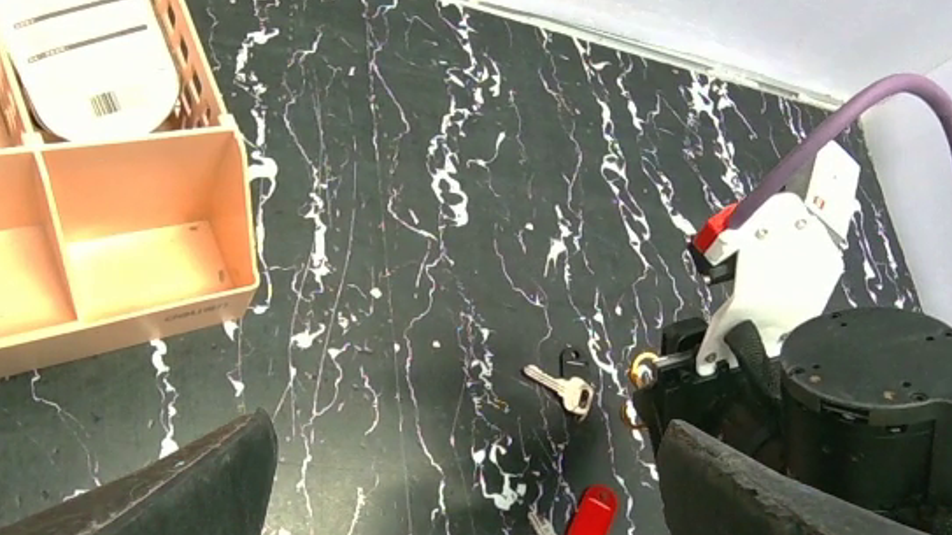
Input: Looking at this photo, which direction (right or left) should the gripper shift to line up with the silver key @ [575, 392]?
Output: right
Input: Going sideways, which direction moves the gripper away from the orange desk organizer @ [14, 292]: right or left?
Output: right
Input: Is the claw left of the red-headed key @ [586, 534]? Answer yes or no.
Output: Yes.
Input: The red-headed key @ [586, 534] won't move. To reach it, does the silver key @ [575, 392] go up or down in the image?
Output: down
